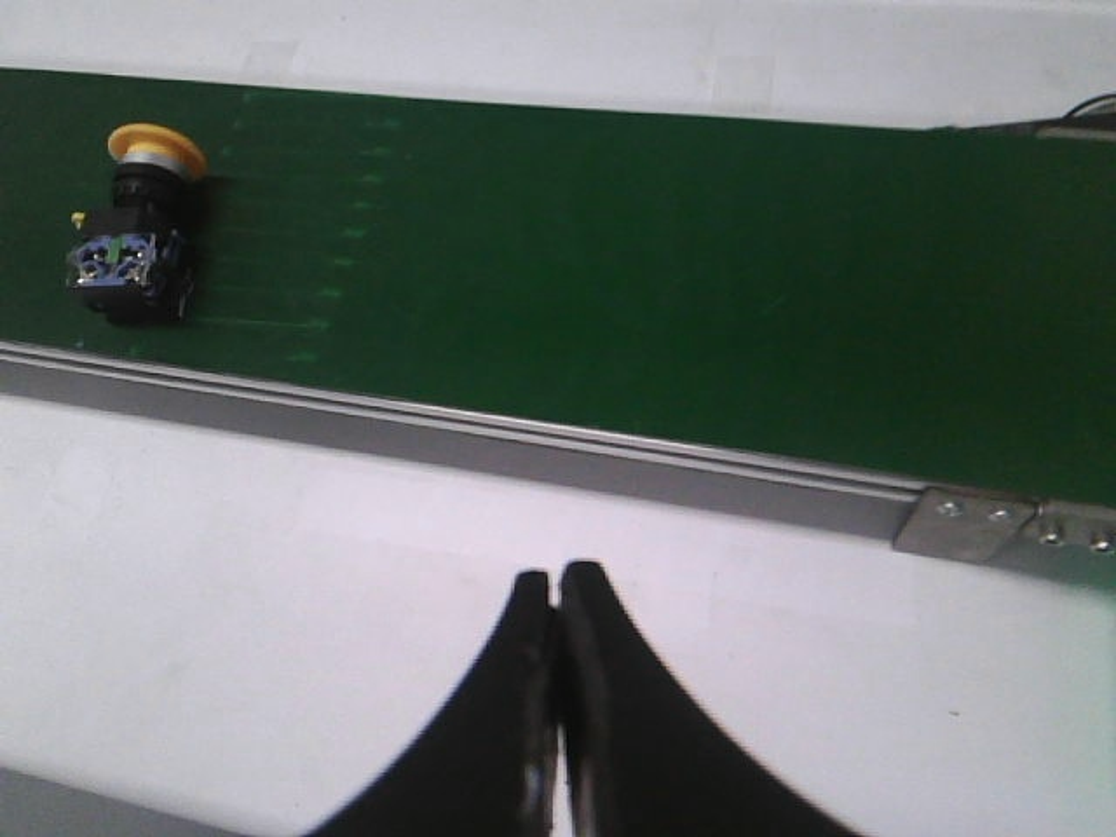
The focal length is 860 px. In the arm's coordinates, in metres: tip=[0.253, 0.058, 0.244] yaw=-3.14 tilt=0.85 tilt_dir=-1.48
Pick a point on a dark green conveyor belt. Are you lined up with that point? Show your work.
Dark green conveyor belt: pixel (890, 300)
Where the gripper would land if lowered straight down: (640, 777)
Gap right in the image ≈ 0.102 m
Gap up in the image ≈ 0.152 m
Image right, in the arm's axes = (cos(yaw), sin(yaw)) = (cos(-3.14), sin(-3.14)) = (-1.000, -0.002)
Image up, in the arm's axes = (-sin(yaw), cos(yaw)) = (0.002, -1.000)
Move = gap right * image right + gap up * image up = 0.102 * (-1.000, -0.002) + 0.152 * (0.002, -1.000) = (-0.102, -0.152) m
New position = tip + move = (0.253, 0.058) + (-0.102, -0.152) = (0.151, -0.094) m
Length of the move = sqrt((-0.102)^2 + (-0.152)^2) = 0.183 m
Lined up (within 0.02 m)? 0.183 >= 0.02, so no
